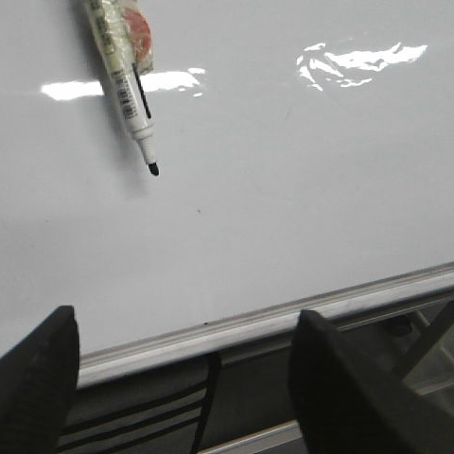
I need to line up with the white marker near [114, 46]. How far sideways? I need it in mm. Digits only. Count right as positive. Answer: -33
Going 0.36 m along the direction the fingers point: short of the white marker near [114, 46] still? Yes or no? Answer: No
